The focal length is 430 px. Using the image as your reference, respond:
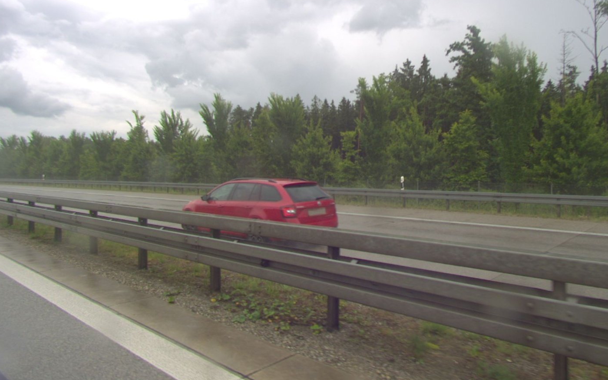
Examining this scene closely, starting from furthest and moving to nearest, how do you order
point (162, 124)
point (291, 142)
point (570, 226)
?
point (162, 124) > point (291, 142) > point (570, 226)

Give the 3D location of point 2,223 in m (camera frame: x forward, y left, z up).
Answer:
(13.33, 8.66, -0.92)

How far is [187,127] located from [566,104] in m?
29.7

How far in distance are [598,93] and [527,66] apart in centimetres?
1927

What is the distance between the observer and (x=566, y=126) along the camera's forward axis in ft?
51.4

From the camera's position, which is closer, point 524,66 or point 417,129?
point 524,66

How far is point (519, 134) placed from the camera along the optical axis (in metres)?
18.2

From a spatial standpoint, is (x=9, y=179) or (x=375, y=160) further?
(x=9, y=179)

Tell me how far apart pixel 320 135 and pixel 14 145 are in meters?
68.4

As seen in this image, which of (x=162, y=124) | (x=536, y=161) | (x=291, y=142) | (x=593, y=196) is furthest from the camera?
(x=162, y=124)

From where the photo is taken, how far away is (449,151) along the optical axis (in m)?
20.4

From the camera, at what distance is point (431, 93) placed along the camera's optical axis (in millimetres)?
46140

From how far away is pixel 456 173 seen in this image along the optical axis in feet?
65.6

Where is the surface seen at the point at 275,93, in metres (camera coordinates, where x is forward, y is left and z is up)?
(26.94, 1.75, 5.84)

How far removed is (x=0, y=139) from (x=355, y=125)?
70793 mm

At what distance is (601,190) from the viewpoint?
15.4 m

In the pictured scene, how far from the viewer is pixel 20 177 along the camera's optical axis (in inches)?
2638

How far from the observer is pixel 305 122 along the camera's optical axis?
2887 centimetres

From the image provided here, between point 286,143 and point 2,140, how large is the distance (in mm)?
66099

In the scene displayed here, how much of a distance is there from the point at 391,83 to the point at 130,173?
40367 millimetres

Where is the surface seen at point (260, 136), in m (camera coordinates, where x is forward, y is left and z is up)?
(30.39, 3.01, 3.67)

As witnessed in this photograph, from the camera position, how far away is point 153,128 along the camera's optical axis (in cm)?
3738

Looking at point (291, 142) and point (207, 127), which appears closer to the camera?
point (291, 142)
